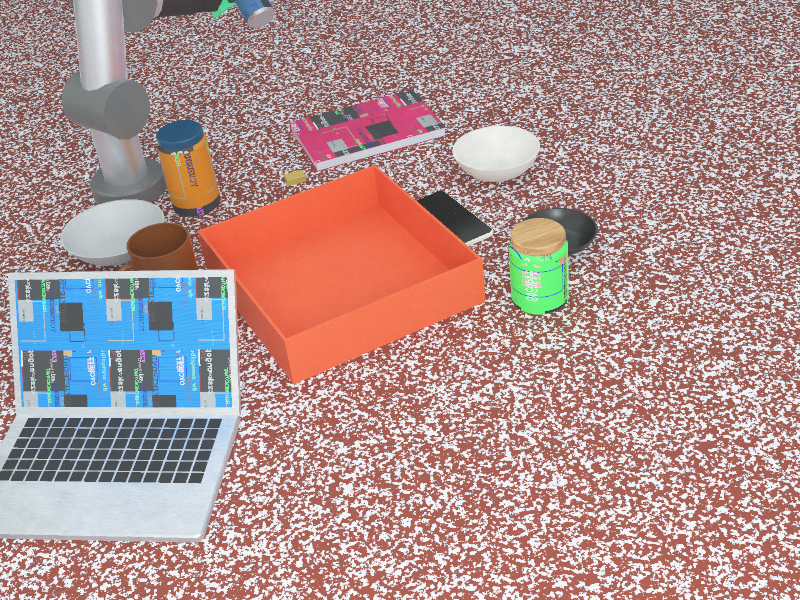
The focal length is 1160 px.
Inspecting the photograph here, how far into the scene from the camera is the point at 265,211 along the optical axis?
1765 millimetres

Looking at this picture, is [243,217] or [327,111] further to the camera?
[327,111]

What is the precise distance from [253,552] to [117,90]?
84.1 centimetres

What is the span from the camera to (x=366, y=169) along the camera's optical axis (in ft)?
5.969

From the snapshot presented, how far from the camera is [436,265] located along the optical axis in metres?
1.720

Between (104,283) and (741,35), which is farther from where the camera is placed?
(741,35)

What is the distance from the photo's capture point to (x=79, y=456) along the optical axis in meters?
1.459

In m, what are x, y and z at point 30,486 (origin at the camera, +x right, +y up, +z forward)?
(-0.453, -0.229, 1.425)

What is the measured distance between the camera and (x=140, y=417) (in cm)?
150.5

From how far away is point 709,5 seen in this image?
2.335 metres

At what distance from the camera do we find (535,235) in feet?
5.120

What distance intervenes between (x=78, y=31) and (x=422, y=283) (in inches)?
27.54

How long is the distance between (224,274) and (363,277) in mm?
293

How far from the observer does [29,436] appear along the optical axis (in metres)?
1.496

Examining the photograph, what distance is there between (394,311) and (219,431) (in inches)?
11.22

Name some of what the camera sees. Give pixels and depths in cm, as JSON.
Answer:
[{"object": "bin", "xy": [342, 270], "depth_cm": 173.4}, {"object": "phone", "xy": [456, 217], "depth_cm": 180.6}]

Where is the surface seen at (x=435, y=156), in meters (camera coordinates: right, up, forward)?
(0.060, 0.244, 1.975)

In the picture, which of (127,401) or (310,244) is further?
(310,244)
